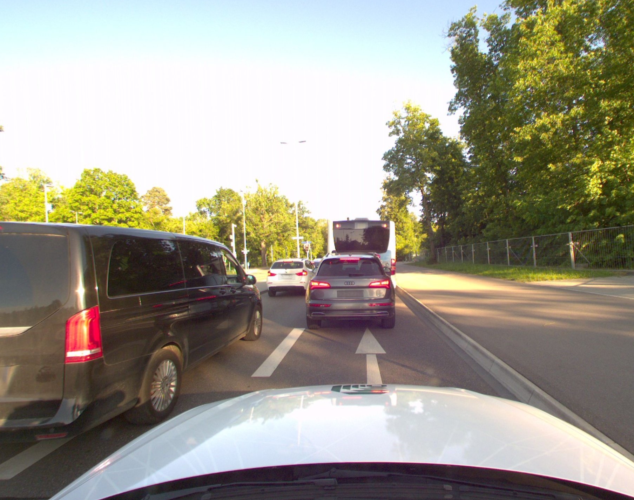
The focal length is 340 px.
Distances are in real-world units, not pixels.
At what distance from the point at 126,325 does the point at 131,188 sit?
263 ft

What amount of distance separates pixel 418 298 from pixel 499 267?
13228 mm

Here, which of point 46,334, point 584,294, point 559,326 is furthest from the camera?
point 584,294

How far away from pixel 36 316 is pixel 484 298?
381 inches

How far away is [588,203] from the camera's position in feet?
50.5

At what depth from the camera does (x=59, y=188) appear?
78616 millimetres

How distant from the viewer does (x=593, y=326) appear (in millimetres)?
5264

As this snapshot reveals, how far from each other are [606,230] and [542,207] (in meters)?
3.31

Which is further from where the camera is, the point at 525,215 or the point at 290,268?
the point at 525,215

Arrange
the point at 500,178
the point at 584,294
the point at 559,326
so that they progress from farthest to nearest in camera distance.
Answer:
the point at 500,178, the point at 584,294, the point at 559,326

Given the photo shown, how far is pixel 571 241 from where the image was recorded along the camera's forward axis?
1488 centimetres

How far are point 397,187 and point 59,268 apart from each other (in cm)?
3749

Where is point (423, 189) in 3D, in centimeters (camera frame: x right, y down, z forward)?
(1254, -693, 3842)

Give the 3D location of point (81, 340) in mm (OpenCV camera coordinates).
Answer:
(-1642, 635, 2618)

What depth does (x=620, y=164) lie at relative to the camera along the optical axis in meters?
14.6

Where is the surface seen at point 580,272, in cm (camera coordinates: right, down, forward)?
(1148, 97, 1352)

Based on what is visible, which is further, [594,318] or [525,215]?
[525,215]

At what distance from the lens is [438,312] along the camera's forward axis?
7797 millimetres

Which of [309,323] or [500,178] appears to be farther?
[500,178]

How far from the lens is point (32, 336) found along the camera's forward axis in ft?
8.37

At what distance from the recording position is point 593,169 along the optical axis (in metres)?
15.1

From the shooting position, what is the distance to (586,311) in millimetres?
6372

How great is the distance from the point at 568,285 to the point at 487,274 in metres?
7.14
